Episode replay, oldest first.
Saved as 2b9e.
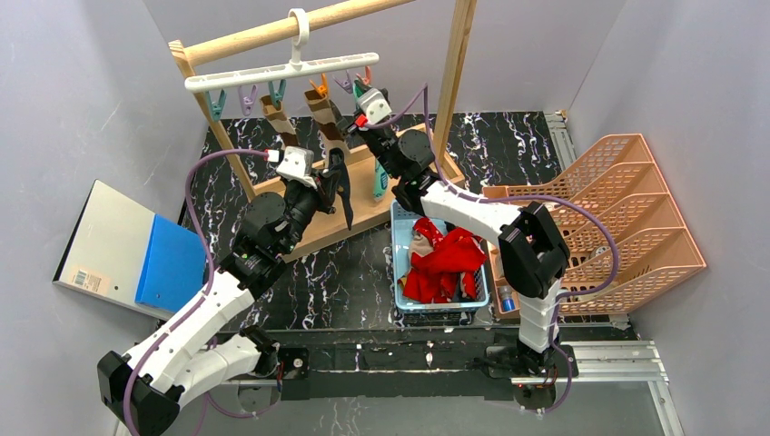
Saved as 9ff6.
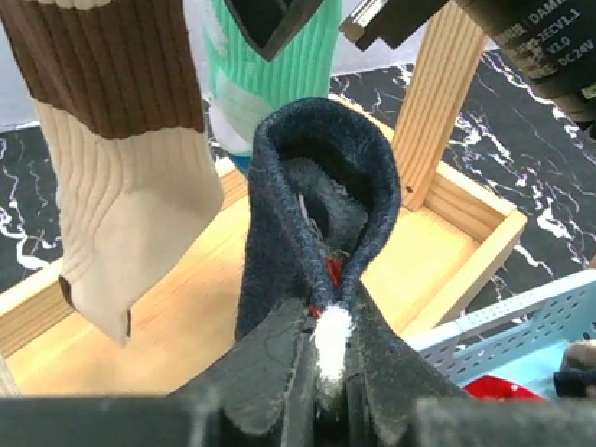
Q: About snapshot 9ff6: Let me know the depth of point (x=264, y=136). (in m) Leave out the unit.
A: 0.127
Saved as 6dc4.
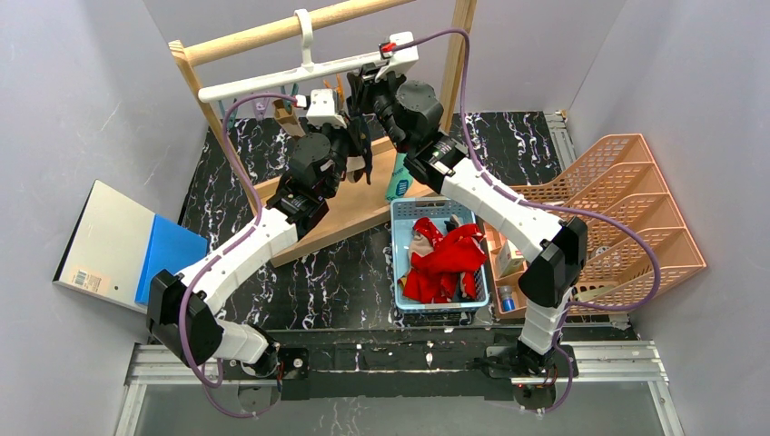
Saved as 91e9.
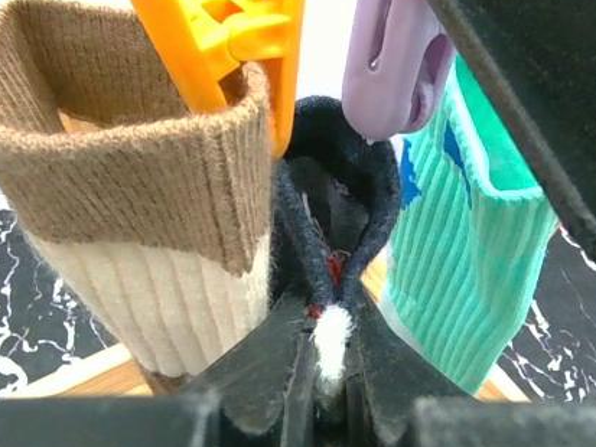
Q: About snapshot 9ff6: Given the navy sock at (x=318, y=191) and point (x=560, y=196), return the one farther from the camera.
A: point (x=560, y=196)
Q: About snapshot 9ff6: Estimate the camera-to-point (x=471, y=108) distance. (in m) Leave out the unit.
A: 0.733
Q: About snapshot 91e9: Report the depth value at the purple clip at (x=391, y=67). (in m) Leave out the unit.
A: 0.109
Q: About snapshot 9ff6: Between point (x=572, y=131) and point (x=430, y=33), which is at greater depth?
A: point (x=572, y=131)
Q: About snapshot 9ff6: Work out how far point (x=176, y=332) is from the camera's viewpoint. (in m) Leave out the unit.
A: 0.492
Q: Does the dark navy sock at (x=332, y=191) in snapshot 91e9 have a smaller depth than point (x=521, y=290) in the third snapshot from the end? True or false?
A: True.
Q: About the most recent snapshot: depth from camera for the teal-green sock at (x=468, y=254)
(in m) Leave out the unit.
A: 0.153
